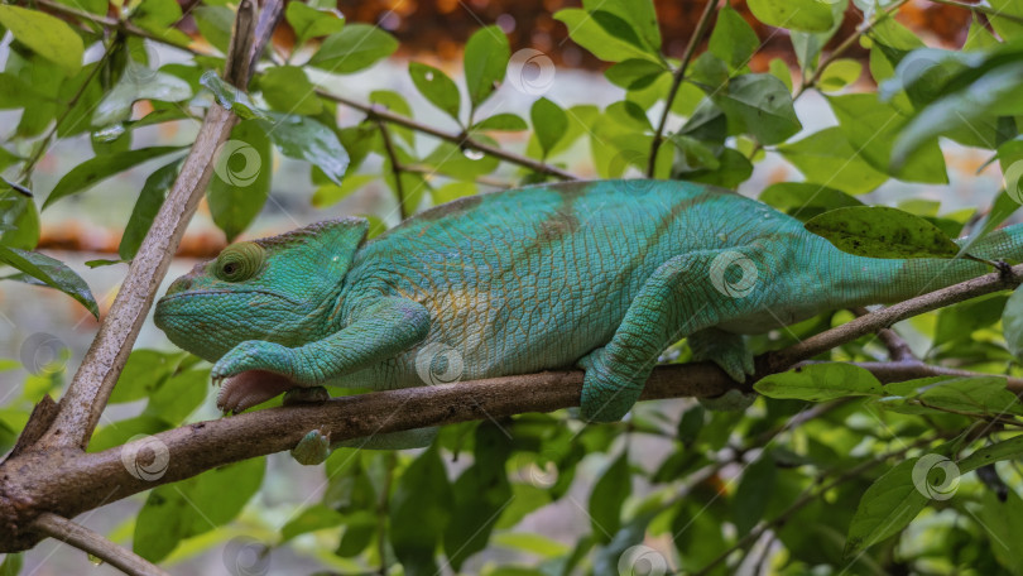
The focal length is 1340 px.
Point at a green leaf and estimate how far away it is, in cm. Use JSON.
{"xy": [882, 233], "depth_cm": 48.1}
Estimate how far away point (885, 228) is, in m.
0.481
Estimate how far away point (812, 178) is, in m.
0.656
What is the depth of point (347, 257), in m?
0.602
